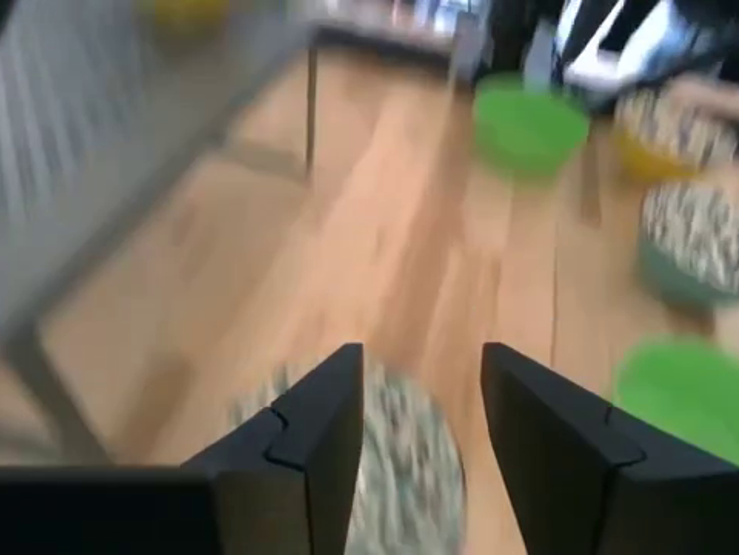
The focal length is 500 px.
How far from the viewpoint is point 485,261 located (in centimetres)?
41.1

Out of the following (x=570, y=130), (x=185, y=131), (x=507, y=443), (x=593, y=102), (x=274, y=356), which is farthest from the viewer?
(x=593, y=102)

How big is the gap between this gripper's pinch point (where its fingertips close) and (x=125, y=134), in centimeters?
21.0

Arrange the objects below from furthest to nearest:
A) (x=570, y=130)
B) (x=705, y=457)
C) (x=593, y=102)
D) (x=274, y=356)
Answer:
(x=593, y=102) > (x=570, y=130) > (x=274, y=356) > (x=705, y=457)

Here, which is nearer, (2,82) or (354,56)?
(2,82)

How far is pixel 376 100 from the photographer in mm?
571

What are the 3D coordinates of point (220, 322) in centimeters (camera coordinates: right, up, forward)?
(-10.1, -3.1, 34.2)

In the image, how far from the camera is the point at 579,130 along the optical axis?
49.6 centimetres

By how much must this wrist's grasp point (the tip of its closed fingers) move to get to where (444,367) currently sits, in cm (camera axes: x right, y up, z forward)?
(3.8, -4.1, 22.7)

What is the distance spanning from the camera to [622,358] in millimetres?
357

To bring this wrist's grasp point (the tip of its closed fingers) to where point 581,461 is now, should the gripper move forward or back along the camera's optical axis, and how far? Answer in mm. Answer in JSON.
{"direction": "back", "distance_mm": 45}

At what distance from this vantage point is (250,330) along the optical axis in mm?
339

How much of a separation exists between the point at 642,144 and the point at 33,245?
502 millimetres

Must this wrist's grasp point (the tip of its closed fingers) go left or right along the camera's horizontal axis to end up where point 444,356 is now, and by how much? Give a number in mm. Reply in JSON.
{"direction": "right", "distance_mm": 39}

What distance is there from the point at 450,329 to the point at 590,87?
1.401 feet

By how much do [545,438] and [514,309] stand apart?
317 mm

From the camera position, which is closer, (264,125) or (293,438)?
(293,438)

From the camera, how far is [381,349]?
13.41 inches

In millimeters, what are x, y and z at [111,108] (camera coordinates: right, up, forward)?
(-134, 87, 260)

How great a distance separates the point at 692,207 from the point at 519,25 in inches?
11.29

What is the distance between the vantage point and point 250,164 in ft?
1.523

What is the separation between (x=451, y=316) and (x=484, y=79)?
373 mm

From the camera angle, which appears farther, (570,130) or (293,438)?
(570,130)

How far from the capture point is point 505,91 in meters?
0.535

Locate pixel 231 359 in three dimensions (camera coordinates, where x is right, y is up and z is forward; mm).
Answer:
(-89, -53, 323)

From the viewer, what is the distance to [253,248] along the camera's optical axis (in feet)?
1.285

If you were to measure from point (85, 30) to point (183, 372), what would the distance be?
22.4 centimetres
